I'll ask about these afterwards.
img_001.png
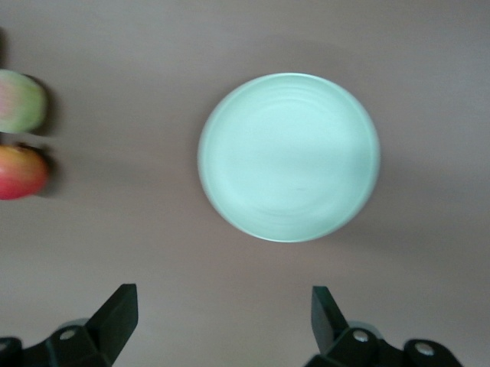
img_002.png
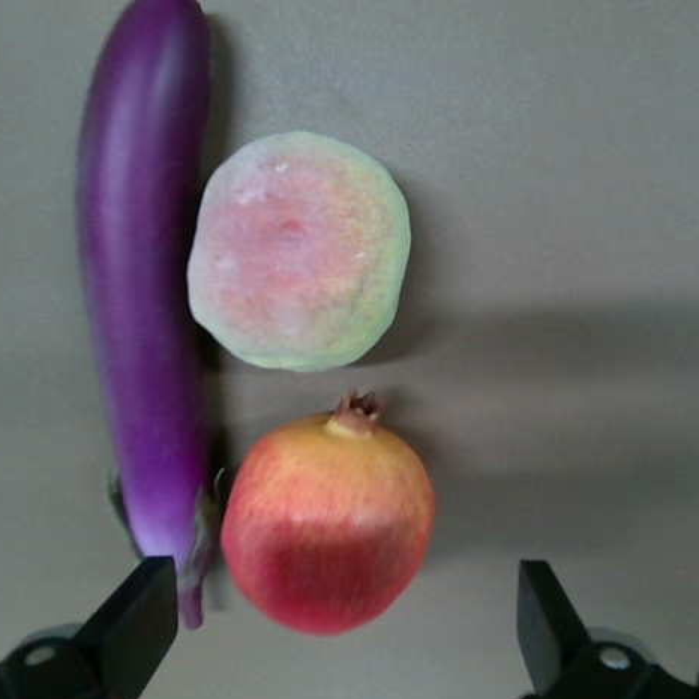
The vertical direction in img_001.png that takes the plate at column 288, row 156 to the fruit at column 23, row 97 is up.
